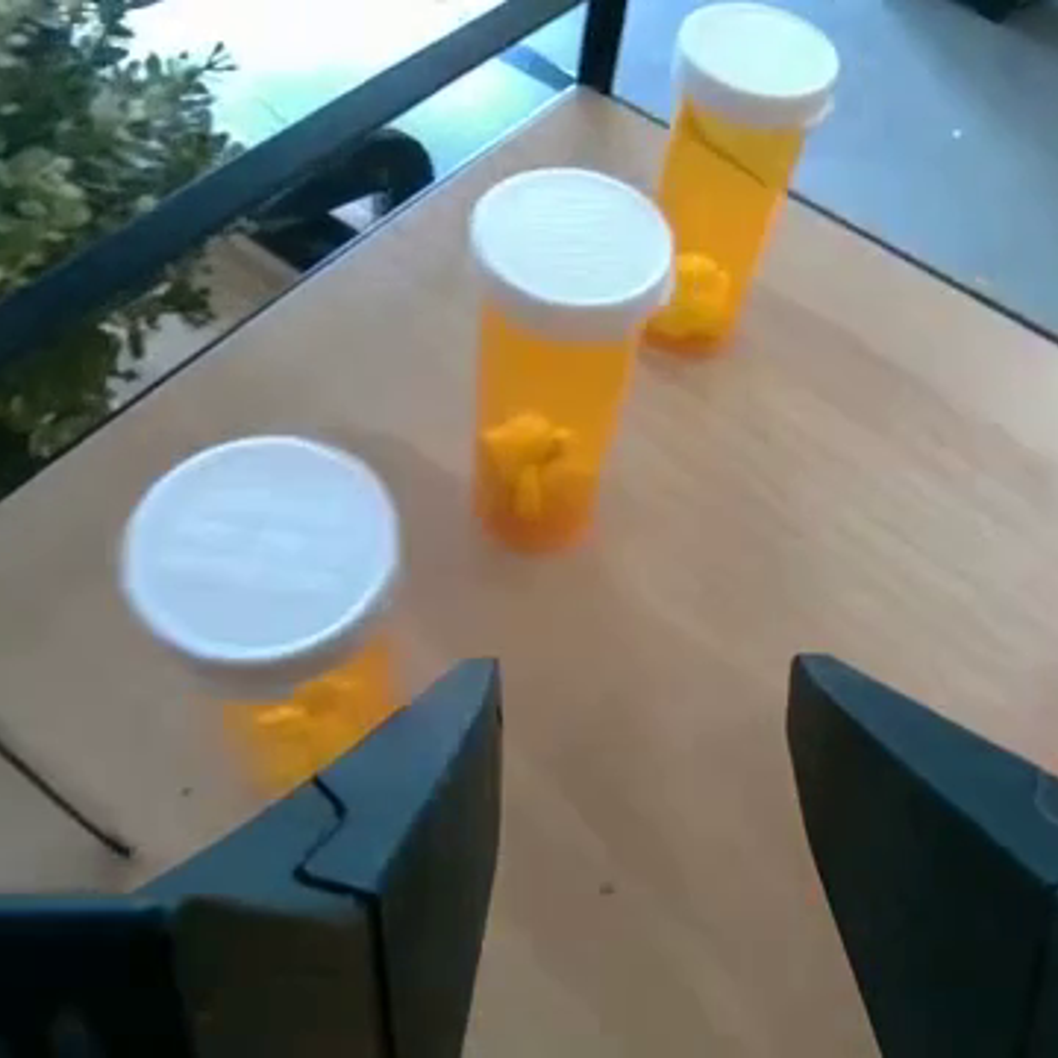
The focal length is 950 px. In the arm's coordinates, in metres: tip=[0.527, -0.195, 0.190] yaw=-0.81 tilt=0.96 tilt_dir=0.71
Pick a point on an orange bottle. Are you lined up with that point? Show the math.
Orange bottle: pixel (568, 236)
Spot straight below the gripper: (619, 813)
Gap right in the image ≈ -0.013 m
Gap up in the image ≈ 0.055 m
Image right, in the arm's axes = (cos(yaw), sin(yaw)) = (cos(-0.81), sin(-0.81)) = (0.689, -0.724)
Image up, in the arm's axes = (-sin(yaw), cos(yaw)) = (0.724, 0.689)
Move = gap right · image right + gap up · image up = -0.013 · (0.689, -0.724) + 0.055 · (0.724, 0.689) = (0.031, 0.047) m
New position = tip + move = (0.527, -0.195) + (0.031, 0.047) = (0.558, -0.148) m
Distance to move = √(0.031² + 0.047²) = 0.056 m
Lined up (within 0.02 m)? 0.056 ≥ 0.02, so no
